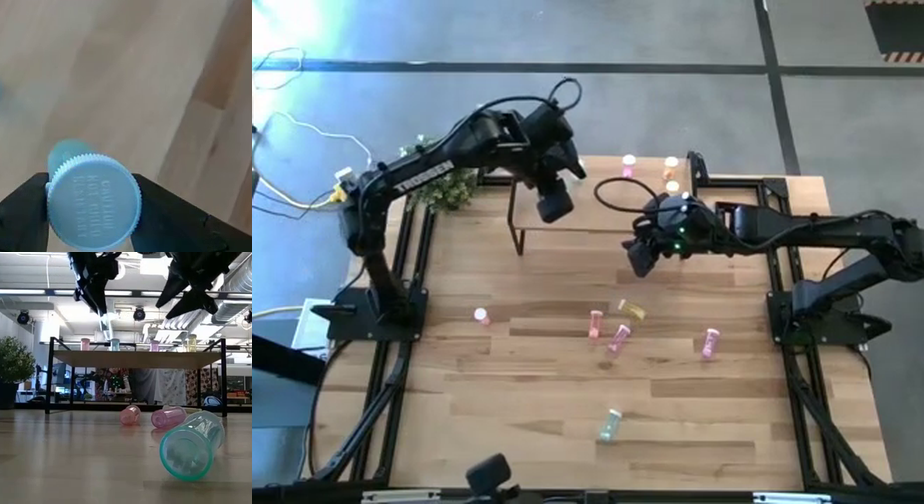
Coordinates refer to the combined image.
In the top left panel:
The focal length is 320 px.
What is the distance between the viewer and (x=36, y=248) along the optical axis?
0.246ft

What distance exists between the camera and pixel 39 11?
8.46 inches

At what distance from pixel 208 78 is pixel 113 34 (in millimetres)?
187

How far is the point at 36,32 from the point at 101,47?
4.5 centimetres

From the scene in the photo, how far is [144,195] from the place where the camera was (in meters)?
0.09

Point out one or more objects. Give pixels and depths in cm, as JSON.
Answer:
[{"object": "white cap", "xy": [91, 203], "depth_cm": 8.9}]

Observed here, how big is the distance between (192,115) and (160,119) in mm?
164

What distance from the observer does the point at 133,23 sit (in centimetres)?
22.1

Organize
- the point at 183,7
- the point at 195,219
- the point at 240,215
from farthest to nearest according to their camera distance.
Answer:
the point at 240,215, the point at 183,7, the point at 195,219

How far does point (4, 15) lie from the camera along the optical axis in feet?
0.70

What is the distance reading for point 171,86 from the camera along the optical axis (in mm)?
219

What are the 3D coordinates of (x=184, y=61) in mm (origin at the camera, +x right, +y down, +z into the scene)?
(37, -42, 222)

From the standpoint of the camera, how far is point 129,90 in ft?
0.71

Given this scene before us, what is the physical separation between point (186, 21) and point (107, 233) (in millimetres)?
173

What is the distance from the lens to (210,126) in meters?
0.37

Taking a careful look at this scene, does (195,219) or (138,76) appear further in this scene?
(138,76)

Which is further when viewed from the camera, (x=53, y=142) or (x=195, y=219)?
(x=53, y=142)

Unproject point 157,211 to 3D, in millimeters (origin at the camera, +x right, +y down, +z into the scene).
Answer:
(7, 21, 81)
